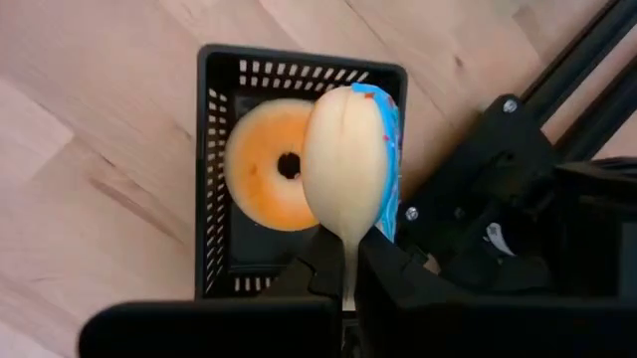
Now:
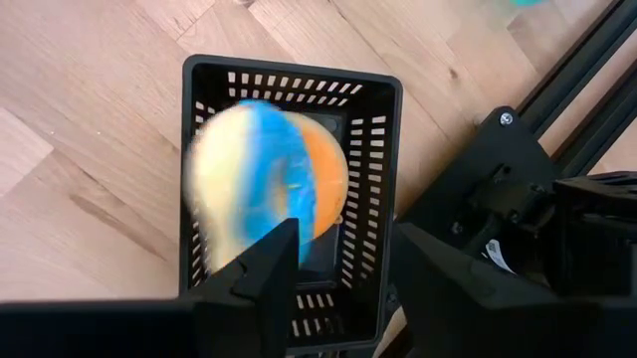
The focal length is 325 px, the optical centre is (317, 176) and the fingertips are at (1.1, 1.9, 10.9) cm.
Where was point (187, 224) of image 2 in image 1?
[202, 206]
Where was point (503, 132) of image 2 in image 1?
[506, 120]
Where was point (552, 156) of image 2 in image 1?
[556, 143]
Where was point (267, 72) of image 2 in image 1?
[278, 60]
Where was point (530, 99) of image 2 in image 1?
[536, 87]
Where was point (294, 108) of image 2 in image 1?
[301, 96]
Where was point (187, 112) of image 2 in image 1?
[202, 100]
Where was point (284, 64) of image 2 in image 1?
[295, 53]
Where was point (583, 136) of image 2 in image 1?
[588, 123]
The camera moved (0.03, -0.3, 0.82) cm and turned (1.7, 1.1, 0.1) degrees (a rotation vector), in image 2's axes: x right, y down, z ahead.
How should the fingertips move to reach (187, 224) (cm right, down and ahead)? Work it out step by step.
In image 1: (202, 206)
Lens distortion: small
Corrected for the turn = (202, 206) rotated by (-1.7, -1.1, -0.1) degrees = (195, 216)
Parallax in x = 195 - 187 = 8 px, too small to triangulate
Depth ≈ 15.4 cm
Right of the camera = (x - centre x) × depth / focal length = (187 - 317) × 15.4 / 325 = -6.2 cm
Down from the camera = (y - centre y) × depth / focal length = (224 - 176) × 15.4 / 325 = 2.3 cm
From the fingertips = (right, down, depth) - fingertips = (-6.2, 2.3, 15.4) - (1.1, 1.9, 10.9) = (-7.3, 0.4, 4.5) cm
Would the fingertips close on that exact spot? no
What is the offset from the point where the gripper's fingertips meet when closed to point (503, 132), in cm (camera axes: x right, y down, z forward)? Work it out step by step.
In image 1: (506, 120)
Lens distortion: small
Corrected for the turn = (506, 120) rotated by (-1.7, -1.1, -0.1) degrees = (497, 130)
Parallax in x = 497 - 503 = -6 px, too small to triangulate
Depth ≈ 22.7 cm
Right of the camera = (x - centre x) × depth / focal length = (503 - 317) × 22.7 / 325 = 13.0 cm
Down from the camera = (y - centre y) × depth / focal length = (132 - 176) × 22.7 / 325 = -3.1 cm
From the fingertips = (right, down, depth) - fingertips = (13.0, -3.1, 22.7) - (1.1, 1.9, 10.9) = (11.9, -5.0, 11.8) cm
Would the fingertips close on that exact spot? no
